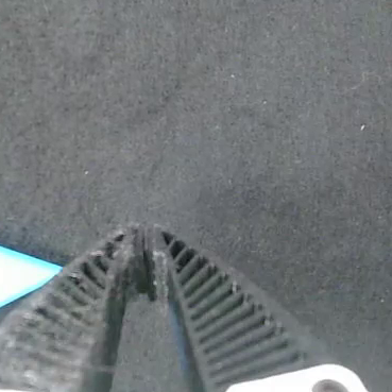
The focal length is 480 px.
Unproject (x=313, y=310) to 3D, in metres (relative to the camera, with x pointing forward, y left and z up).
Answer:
(0.157, -0.039, -0.037)

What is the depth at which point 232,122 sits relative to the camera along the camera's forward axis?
6.41 inches

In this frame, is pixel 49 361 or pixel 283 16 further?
pixel 283 16

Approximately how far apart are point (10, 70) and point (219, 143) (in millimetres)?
75

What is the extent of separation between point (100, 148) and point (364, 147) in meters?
0.090

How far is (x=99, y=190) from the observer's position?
0.521 feet

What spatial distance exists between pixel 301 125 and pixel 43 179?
8.9cm

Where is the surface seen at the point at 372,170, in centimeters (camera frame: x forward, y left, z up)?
(16.3, -6.0, 0.9)

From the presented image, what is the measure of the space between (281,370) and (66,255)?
0.094m

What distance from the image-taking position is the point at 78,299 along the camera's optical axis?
0.333 ft

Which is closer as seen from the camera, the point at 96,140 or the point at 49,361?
the point at 49,361

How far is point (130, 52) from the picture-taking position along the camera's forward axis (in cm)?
16.4

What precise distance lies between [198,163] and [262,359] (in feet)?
0.283

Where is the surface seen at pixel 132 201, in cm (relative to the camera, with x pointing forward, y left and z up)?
(15.9, 2.1, -0.2)

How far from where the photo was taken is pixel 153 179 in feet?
0.524

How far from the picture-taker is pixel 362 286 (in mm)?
159

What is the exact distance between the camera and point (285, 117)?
164 mm

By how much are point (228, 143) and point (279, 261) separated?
0.142 feet

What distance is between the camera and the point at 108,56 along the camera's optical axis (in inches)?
6.43

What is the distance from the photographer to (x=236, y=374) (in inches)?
3.25
